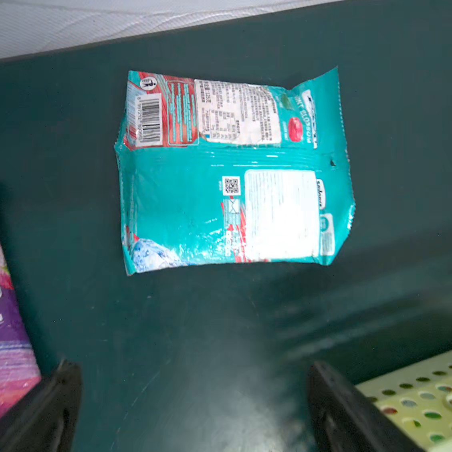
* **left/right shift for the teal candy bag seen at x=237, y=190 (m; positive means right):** +0.029
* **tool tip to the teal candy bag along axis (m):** 0.112
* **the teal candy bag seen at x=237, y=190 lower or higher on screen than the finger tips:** higher
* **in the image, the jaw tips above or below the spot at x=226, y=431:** above
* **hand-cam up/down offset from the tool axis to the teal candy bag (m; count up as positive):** +0.025
